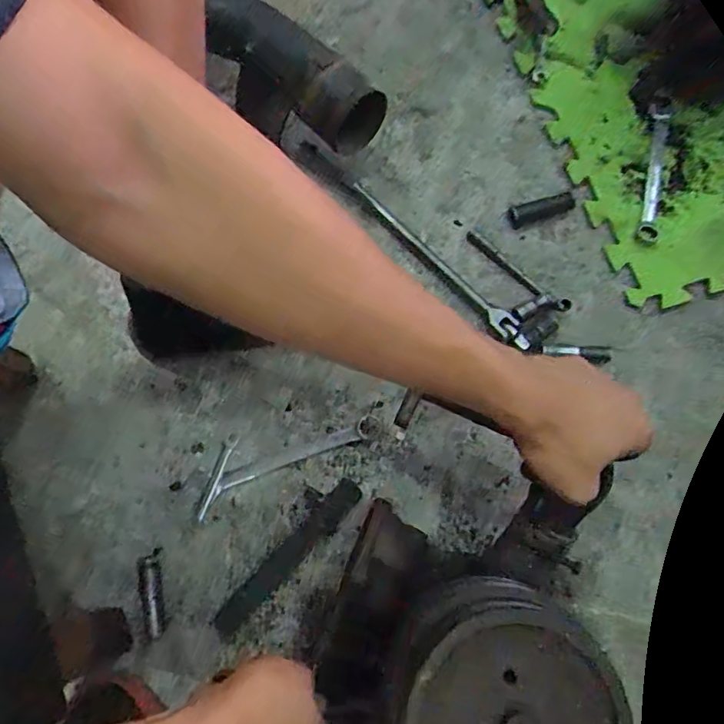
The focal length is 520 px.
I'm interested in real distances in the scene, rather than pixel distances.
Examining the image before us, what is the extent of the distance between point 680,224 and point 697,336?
5.37 inches

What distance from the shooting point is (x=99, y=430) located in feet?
1.953

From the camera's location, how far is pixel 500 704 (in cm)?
34.5

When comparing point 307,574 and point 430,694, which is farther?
point 307,574

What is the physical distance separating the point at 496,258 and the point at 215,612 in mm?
505

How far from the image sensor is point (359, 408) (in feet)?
1.942

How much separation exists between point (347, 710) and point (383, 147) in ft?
1.933

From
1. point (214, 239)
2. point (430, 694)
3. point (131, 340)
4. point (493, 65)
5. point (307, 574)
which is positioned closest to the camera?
point (214, 239)

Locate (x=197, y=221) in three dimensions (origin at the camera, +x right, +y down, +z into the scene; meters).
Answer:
(-0.068, -0.058, 0.218)

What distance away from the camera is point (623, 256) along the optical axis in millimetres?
621

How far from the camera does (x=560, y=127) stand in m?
0.661

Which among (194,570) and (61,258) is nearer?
(194,570)

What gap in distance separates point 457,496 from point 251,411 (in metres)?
0.249

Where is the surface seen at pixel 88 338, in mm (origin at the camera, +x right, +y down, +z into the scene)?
(-321, -27, 615)

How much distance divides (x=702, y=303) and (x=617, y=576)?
0.325 metres

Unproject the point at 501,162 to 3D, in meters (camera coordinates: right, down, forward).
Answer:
(0.176, -0.251, 0.661)

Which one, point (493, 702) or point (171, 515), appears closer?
point (493, 702)

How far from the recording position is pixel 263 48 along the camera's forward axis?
22.73 inches

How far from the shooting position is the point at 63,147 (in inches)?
7.36

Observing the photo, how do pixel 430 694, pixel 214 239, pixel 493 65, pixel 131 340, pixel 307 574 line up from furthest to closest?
pixel 493 65 > pixel 131 340 > pixel 307 574 > pixel 430 694 > pixel 214 239

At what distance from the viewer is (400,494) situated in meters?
0.573

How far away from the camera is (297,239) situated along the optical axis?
0.234m

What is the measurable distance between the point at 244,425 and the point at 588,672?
40.3 cm
